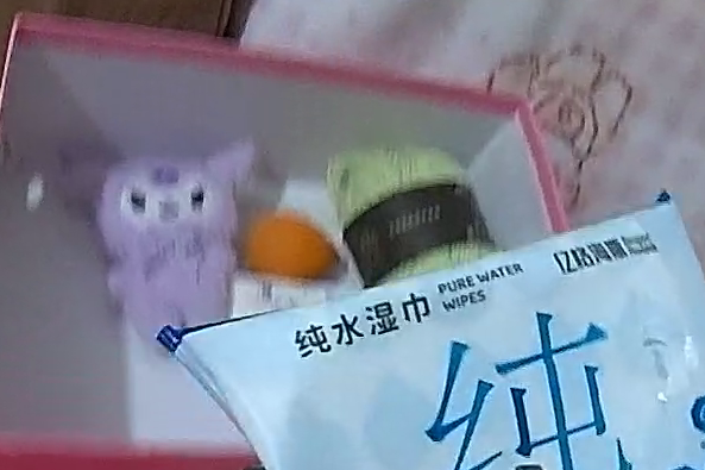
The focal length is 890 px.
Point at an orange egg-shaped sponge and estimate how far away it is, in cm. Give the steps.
Pixel: (289, 246)
Endpoints: (243, 237), (337, 252)
Size in the image = sqrt((337 - 243)^2 + (252 - 237)^2) = 95 px
Actual size ≈ 5.3 cm
Distance = focal length * actual size / size in the image = 890 * 5.3 / 95 = 49.7 cm
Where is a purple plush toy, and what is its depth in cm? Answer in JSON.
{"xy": [170, 219], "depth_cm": 44.9}
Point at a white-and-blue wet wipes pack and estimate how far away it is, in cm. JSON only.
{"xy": [388, 412], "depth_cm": 15.6}
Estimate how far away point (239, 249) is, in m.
0.492
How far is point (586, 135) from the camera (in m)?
0.532
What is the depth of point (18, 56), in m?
0.396
